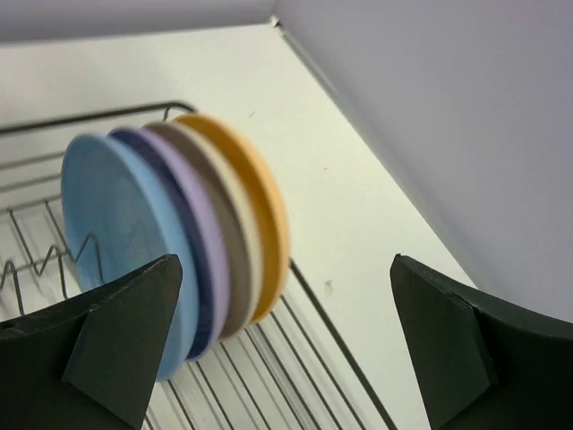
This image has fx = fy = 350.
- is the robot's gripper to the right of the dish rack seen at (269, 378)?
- yep
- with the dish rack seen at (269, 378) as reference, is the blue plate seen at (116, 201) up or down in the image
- up
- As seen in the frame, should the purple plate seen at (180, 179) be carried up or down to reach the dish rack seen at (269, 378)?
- down
